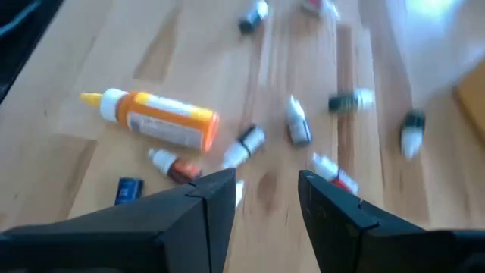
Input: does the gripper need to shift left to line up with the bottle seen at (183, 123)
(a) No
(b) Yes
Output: b
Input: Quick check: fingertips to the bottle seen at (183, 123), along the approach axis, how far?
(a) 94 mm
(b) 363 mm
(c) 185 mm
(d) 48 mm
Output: a
